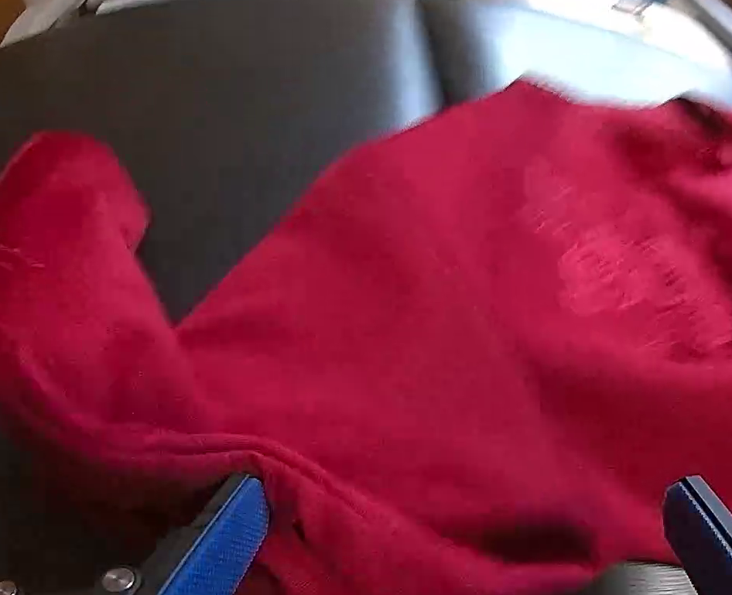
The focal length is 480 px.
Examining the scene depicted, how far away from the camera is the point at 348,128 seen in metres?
0.238

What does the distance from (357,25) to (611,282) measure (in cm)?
27.1

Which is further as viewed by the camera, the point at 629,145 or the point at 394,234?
the point at 629,145

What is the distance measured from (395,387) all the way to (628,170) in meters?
0.159

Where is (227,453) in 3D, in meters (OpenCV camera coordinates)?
(-0.036, 0.037, 0.111)

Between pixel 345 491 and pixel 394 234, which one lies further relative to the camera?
pixel 394 234

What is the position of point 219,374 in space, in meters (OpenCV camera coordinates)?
(-0.044, 0.022, 0.137)

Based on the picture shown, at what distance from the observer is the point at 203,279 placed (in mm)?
182

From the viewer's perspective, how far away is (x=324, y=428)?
126 millimetres

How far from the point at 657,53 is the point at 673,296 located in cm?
35.3

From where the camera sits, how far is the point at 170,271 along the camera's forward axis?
0.184 meters

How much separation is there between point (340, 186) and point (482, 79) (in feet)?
0.542

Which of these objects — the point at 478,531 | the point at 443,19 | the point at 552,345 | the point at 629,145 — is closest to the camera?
the point at 478,531

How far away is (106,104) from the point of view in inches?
10.05

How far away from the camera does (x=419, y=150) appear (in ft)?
0.604

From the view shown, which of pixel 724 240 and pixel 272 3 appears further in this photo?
pixel 272 3

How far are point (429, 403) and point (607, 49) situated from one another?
14.72 inches

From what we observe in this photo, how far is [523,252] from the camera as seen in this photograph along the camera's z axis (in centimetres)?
16.4

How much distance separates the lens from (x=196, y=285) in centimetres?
18.0

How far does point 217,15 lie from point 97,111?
0.458 feet

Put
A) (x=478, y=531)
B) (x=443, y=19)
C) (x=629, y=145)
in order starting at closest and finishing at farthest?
(x=478, y=531) < (x=629, y=145) < (x=443, y=19)

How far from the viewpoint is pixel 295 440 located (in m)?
0.124

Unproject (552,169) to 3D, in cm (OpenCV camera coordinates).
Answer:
(7.9, -5.7, 19.0)
